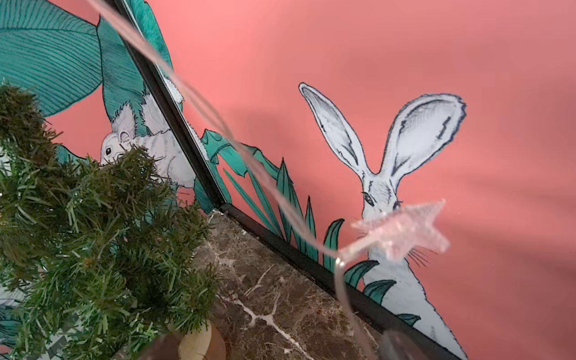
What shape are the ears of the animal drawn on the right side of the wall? They are long ovals that narrow toward the head.
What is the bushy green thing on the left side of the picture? It is artificial evergreen foliage, like part of a small Christmas tree.
How far does the spot at pixel 505,217 lie from the point of view of this shot (inches)? around 9.2 in
Which is nearest the camera out of the pale star at 403,230 and the spot at pixel 219,61? the pale star at 403,230
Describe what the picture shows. Artificial evergreen branches stand by a brown marble surface, with a star ornament on a clear wire in front of a pink wall decorated with white rabbits and green leaves.
How much distance separates the camera from the spot at pixel 36,292 (inches)? around 11.1 in
